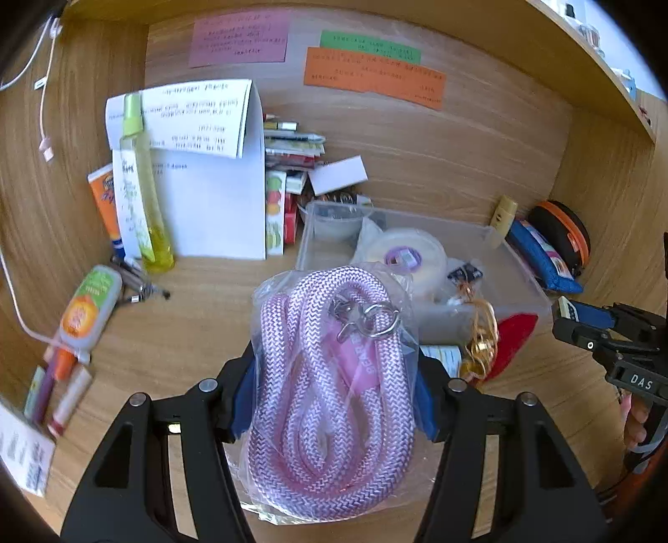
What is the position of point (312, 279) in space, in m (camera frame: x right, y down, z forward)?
(-0.010, 0.004, 0.120)

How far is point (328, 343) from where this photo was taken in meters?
0.101

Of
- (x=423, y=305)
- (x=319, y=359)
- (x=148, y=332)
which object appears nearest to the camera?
(x=319, y=359)

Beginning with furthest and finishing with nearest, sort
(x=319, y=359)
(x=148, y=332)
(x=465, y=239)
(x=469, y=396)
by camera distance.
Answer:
(x=465, y=239) > (x=148, y=332) > (x=319, y=359) > (x=469, y=396)

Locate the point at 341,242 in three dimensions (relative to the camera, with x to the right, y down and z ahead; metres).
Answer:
(0.009, -0.036, 0.332)

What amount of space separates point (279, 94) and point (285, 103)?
1.7 cm

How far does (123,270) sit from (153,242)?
0.062 meters

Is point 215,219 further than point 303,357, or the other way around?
point 215,219

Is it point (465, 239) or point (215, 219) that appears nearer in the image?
point (215, 219)

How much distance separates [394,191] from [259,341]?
360mm

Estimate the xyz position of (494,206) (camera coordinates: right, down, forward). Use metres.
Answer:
(0.310, -0.124, 0.417)

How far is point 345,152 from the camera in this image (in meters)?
0.357

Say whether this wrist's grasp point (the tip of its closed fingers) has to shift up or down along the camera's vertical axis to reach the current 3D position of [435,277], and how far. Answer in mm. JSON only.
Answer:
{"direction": "up", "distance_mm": 30}

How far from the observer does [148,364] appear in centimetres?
17.6

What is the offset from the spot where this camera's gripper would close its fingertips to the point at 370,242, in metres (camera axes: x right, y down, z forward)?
(0.030, -0.058, 0.082)

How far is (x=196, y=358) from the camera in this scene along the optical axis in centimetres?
19.5

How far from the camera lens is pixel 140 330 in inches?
7.92

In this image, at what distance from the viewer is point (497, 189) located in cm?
39.5

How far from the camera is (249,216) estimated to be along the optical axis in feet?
0.913

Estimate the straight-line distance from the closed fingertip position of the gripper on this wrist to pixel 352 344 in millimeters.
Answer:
31

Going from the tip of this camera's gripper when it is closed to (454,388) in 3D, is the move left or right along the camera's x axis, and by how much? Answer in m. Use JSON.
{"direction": "right", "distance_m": 0.040}

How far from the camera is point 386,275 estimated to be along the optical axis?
0.128 meters

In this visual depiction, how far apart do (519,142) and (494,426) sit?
1.598ft

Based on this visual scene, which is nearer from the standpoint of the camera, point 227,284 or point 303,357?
point 303,357

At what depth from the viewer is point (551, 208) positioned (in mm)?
340

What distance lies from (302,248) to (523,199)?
46.8 cm

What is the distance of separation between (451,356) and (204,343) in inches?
8.49
